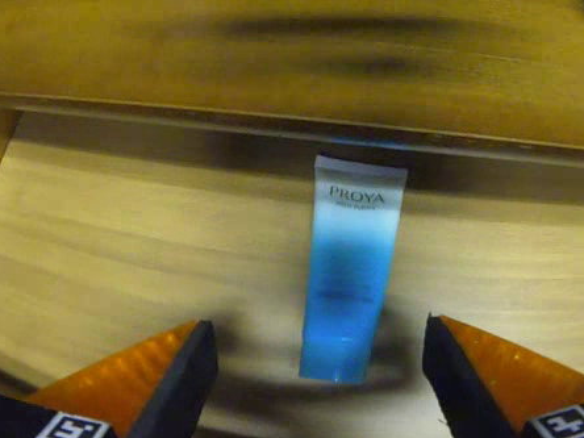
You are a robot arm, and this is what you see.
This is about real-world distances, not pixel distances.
Operator: Distance from the spot at (88, 130) to the spot at (422, 417)? No need to be exact.
Robot: 11 in
Operator: Work out which of the spot at (576, 382) and the spot at (88, 130) is closer to the camera.
Robot: the spot at (576, 382)
Operator: So which is further, the spot at (154, 265) or the spot at (137, 371)?
Robot: the spot at (154, 265)
Operator: the spot at (92, 414) or the spot at (422, 417) nearer to camera
Robot: the spot at (92, 414)
Operator: Does the spot at (521, 428) lie beyond 6 in of the camera?
Robot: no
